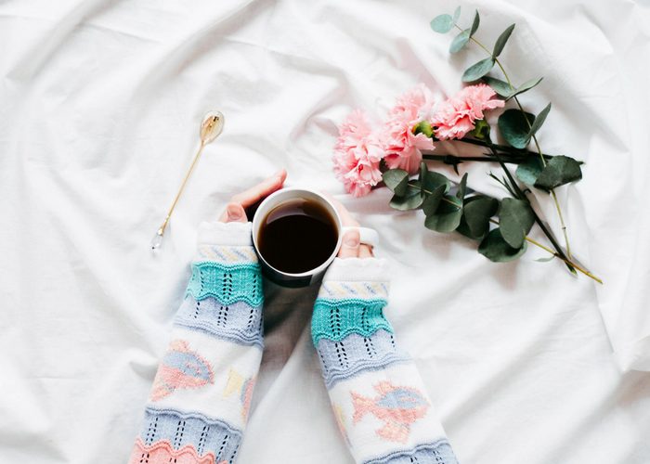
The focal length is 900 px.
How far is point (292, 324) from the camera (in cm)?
89.7
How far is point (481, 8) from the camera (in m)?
0.895
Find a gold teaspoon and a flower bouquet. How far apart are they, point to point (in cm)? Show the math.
Gold teaspoon: at (205, 137), depth ≈ 90.8 cm
Flower bouquet: at (465, 127), depth ≈ 87.4 cm
Gap across the image ≈ 25.6 cm
Depth gap = 90.8 - 87.4 = 3.4 cm
Total distance = sqrt(gap across the image^2 + depth gap^2) = sqrt(25.6^2 + 3.4^2) = 25.8 cm
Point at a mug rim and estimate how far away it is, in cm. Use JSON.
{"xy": [259, 219], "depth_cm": 84.1}
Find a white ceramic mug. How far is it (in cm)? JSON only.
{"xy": [323, 266], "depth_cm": 83.0}
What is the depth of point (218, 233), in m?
0.851
